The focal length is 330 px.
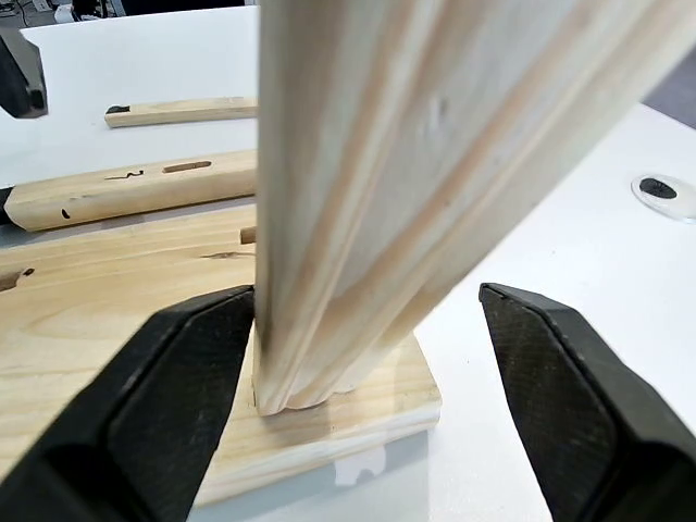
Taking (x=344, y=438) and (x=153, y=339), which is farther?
(x=344, y=438)

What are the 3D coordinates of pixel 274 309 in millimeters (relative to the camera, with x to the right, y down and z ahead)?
(-20, 8, 77)

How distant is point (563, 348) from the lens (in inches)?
2.40

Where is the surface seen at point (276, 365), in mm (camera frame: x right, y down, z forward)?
(-24, 25, 94)

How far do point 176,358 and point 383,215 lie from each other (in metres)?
0.047

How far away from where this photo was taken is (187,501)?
66 mm

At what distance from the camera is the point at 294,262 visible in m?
0.072

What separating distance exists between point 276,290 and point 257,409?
2.70 inches

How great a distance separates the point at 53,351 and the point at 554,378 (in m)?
0.177

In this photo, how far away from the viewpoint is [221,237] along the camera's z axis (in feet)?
0.617

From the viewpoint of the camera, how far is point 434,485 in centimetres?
13.5

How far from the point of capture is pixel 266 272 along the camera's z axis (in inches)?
3.10

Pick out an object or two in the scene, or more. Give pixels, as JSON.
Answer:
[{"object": "leg", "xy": [359, 195]}]

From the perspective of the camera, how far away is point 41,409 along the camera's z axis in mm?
118

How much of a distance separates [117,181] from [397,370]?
0.212 meters

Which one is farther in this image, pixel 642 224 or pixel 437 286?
pixel 642 224

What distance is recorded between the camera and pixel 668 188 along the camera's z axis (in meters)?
0.274

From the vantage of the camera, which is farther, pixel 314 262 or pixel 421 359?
pixel 421 359
